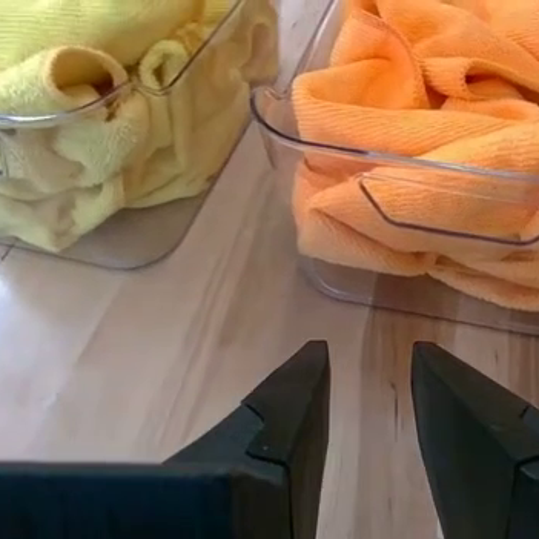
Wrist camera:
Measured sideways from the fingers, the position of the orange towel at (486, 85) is 5.8cm right.
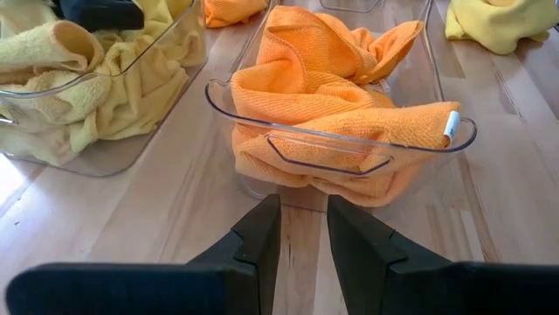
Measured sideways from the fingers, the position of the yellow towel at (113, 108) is 16.4cm left.
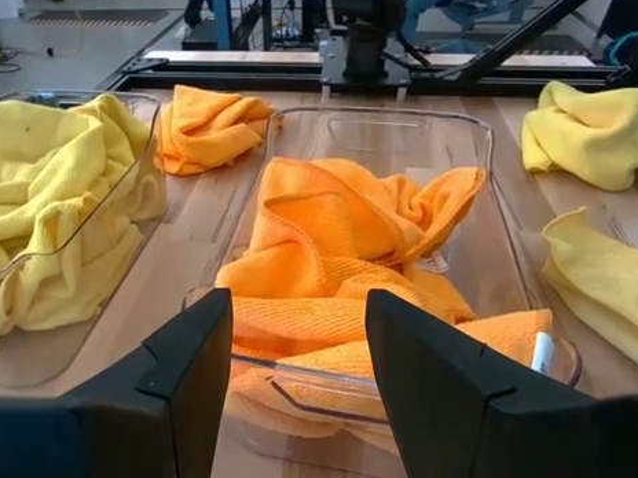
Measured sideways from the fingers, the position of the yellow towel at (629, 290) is 23.9cm right.
